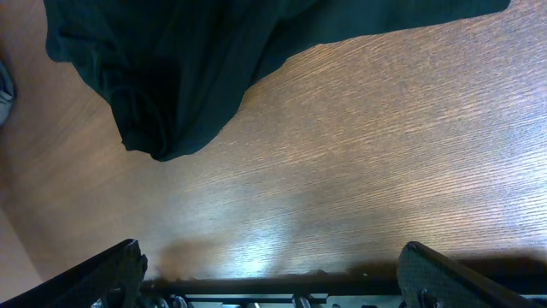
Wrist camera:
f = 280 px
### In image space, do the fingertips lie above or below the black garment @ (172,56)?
The fingertips appear below the black garment @ (172,56) in the image.

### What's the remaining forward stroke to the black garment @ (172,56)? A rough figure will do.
Around 26 cm to go.

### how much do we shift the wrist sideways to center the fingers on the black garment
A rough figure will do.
Roughly 11 cm to the left.

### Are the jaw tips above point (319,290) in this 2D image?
Yes.

